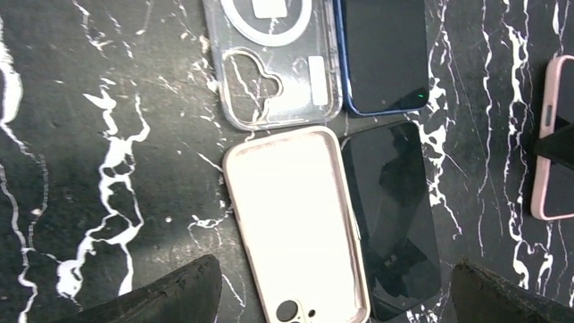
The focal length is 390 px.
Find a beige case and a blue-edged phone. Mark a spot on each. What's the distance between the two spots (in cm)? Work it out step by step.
Beige case: at (283, 169), depth ≈ 24.7 cm
Blue-edged phone: at (380, 26), depth ≈ 25.5 cm
Difference across the image ≈ 11.5 cm
Depth difference = 25.5 - 24.7 = 0.8 cm
Distance = sqrt(difference across the image^2 + depth difference^2) = sqrt(11.5^2 + 0.8^2) = 11.5 cm
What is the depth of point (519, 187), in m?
0.365
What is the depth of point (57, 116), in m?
0.188
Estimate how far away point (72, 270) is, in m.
0.203
